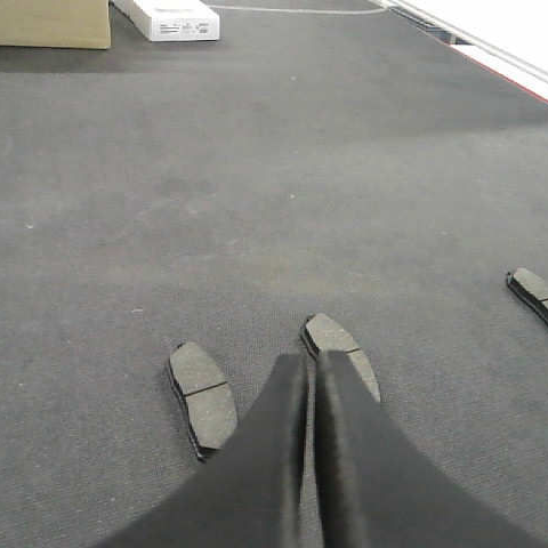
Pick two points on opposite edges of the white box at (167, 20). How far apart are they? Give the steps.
Physical size ≈ 16.9 cm
Opposite edges: (133, 20), (219, 20)
Apparent size = 219 - 133 = 86 px
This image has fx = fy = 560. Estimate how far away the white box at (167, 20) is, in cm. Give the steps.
Distance from the camera = focal length × physical size / apparent size = 560 × 16.9 / 86 = 110.0 cm
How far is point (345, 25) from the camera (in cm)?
135.5
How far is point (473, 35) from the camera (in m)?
1.30
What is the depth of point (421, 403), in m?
0.44
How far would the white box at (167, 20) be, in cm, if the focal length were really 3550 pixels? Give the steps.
Distance from the camera = focal length × physical size / apparent size = 3550 × 16.9 / 86 = 697.6 cm
